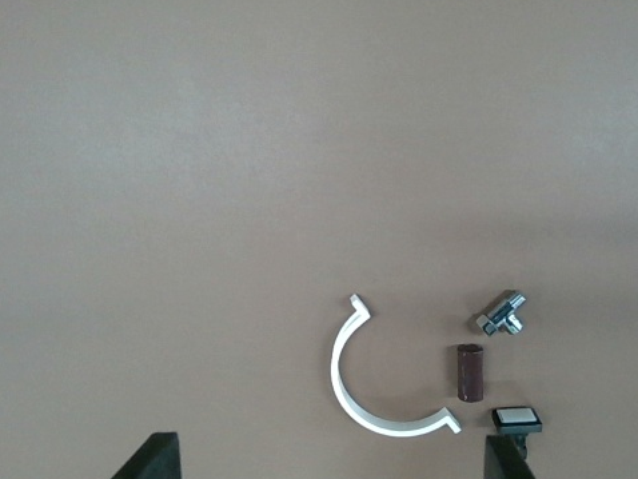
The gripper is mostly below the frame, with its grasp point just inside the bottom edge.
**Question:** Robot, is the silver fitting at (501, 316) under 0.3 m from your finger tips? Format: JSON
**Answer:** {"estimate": false}

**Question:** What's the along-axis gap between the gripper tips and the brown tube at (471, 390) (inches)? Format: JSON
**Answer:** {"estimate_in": 16.2}

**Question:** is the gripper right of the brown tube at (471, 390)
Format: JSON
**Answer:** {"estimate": false}

